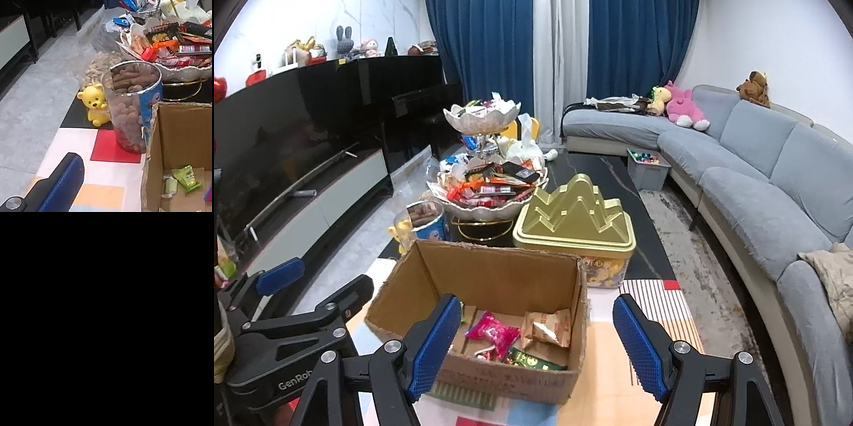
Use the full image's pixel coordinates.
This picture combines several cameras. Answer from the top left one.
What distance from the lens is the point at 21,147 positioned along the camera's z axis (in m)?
1.106

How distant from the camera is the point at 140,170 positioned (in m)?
0.397

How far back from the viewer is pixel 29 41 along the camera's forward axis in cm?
166.6

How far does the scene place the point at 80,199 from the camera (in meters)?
0.376

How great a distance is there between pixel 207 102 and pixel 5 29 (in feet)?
4.414

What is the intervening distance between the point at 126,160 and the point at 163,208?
0.402ft

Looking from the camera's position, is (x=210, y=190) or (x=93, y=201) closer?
(x=210, y=190)

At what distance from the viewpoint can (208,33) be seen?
49.4 centimetres

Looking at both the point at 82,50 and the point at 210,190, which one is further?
the point at 82,50

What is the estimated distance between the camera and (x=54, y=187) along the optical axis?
9.2 cm

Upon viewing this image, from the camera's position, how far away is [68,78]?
150.8 centimetres

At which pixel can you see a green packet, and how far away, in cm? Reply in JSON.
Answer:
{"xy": [188, 177], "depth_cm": 33.4}

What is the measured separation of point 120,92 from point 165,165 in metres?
0.151

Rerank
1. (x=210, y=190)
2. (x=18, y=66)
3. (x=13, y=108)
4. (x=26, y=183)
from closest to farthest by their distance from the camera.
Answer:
1. (x=210, y=190)
2. (x=26, y=183)
3. (x=13, y=108)
4. (x=18, y=66)

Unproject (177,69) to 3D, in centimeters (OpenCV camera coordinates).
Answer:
(13.5, -6.8, 42.4)

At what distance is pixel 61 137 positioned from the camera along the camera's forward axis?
1.638 feet

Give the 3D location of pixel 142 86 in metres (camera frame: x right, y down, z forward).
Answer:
(0.063, -0.035, 0.409)

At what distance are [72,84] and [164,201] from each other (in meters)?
1.181
